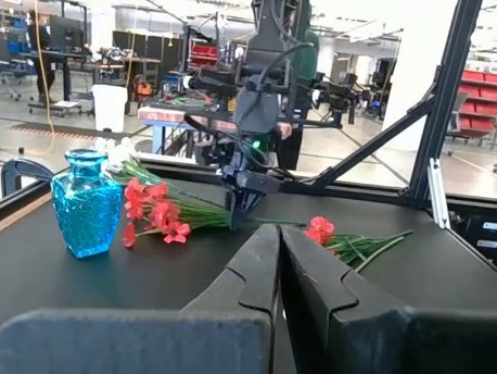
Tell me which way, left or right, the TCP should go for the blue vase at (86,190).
left
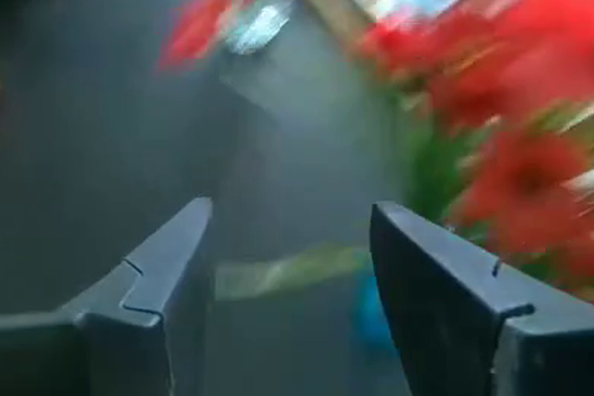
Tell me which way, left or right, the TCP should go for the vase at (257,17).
left
